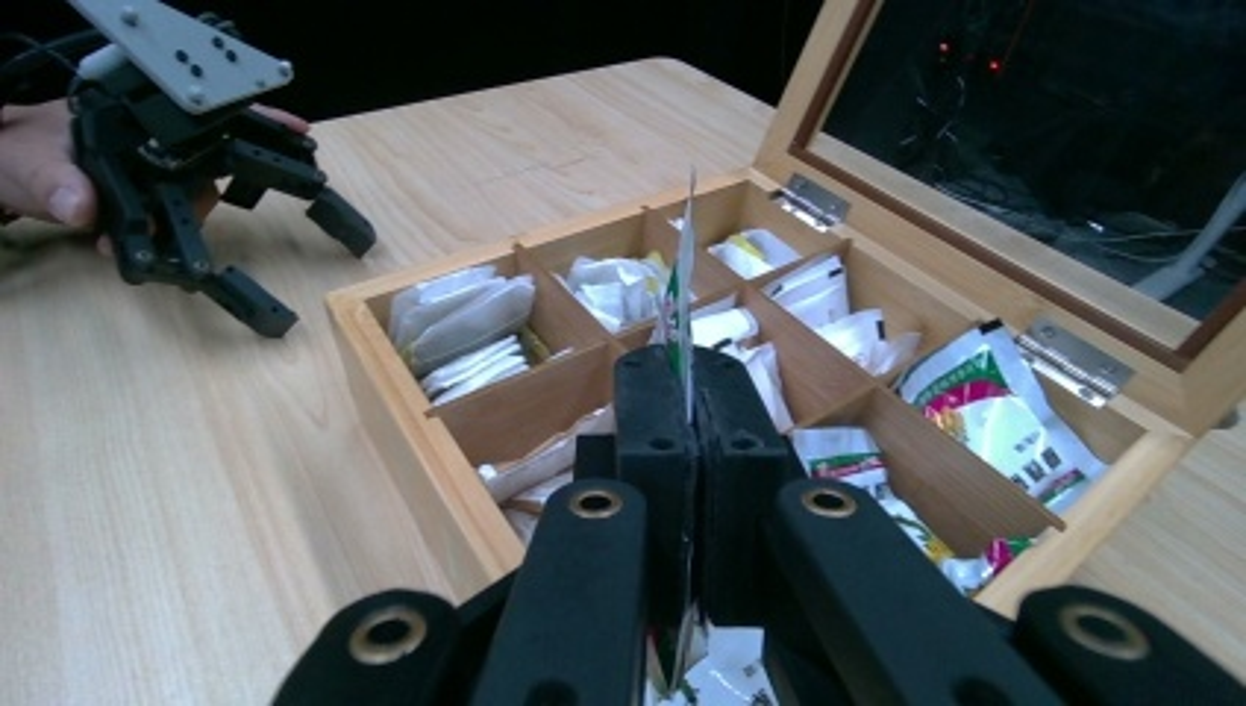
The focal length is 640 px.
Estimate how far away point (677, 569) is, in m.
0.080
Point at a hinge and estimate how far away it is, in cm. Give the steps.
Position in the image: (1062, 357)
Edge pixels: (1058, 384), (1083, 341)
Span in pixels = √((1083 - 1058)² + (384 - 341)²) = 50 px
True span ≈ 2.0 cm
Distance = focal length · true span / span in pixels = 640 · 2.0 / 50 = 25.6 cm
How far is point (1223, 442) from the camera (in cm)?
32.6
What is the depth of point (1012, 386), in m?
0.250
